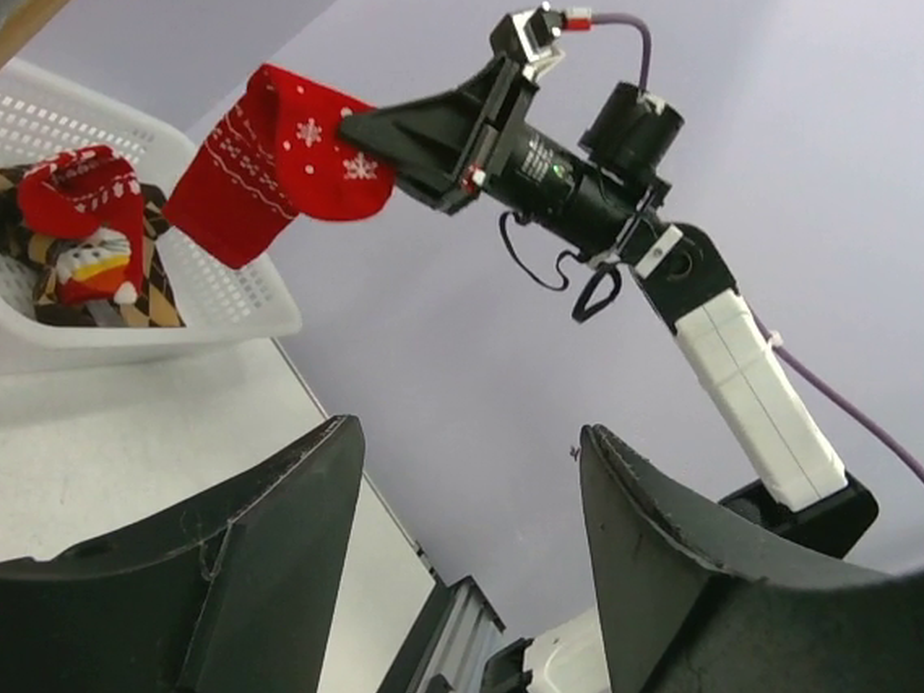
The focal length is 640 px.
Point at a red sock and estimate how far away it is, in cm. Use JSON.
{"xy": [272, 161], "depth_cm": 41.0}
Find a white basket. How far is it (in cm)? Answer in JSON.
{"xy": [33, 112], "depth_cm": 53.3}
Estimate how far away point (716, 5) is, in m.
0.758
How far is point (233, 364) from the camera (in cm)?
71.6
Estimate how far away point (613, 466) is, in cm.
11.2
